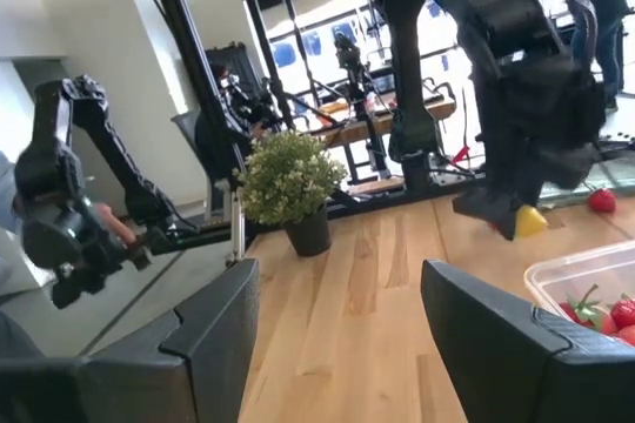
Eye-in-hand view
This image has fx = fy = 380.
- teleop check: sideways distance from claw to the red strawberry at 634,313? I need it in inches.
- 10.2 inches right
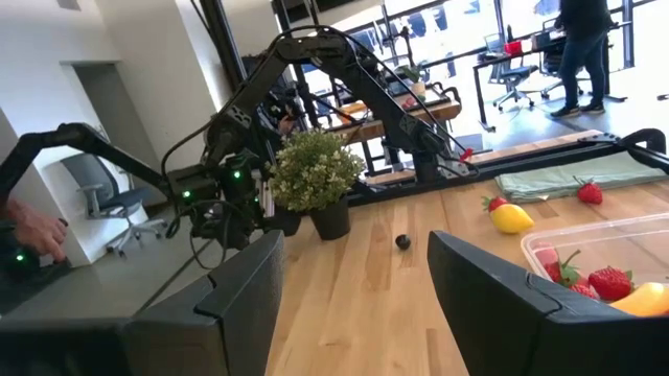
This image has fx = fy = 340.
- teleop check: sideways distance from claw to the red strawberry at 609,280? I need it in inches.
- 10.6 inches right
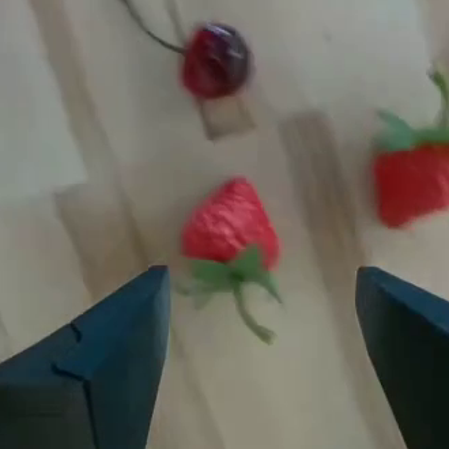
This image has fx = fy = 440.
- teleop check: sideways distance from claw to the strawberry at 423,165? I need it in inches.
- 2.0 inches right
